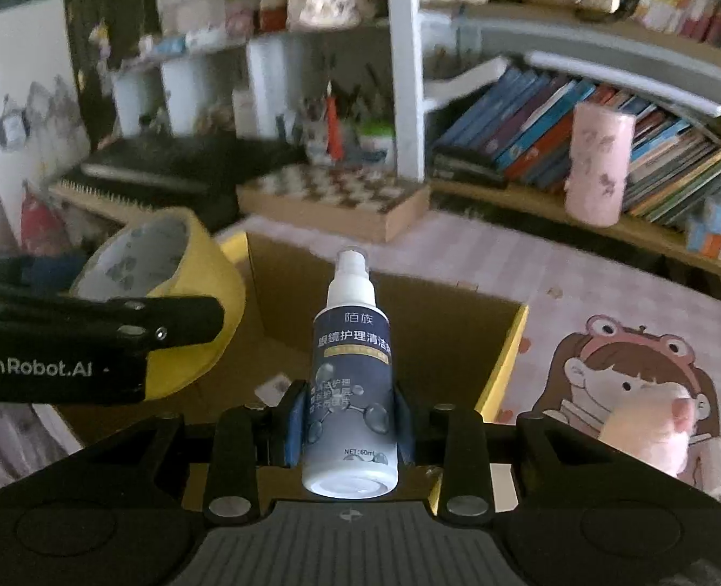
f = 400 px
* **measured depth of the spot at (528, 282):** 18.1 in
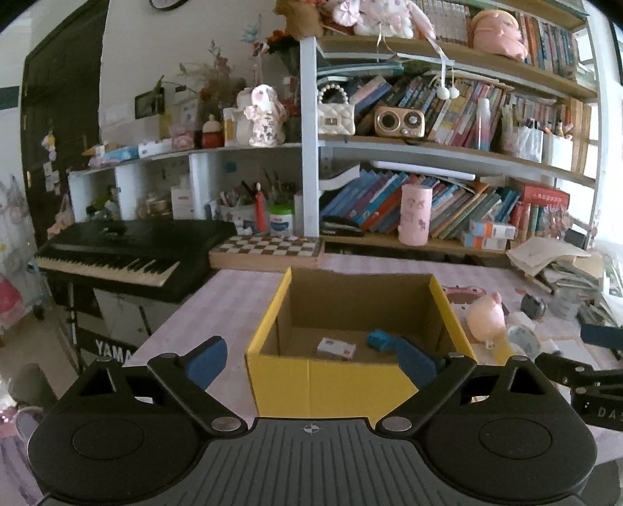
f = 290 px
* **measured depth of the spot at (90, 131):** 44.1 in
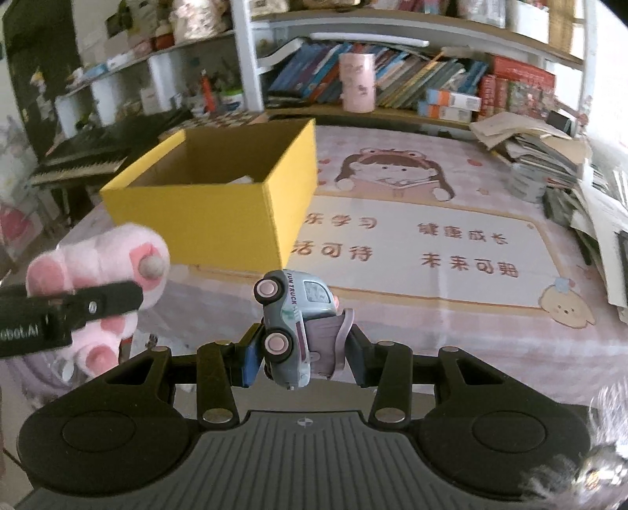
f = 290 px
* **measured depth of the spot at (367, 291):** 12.2 in
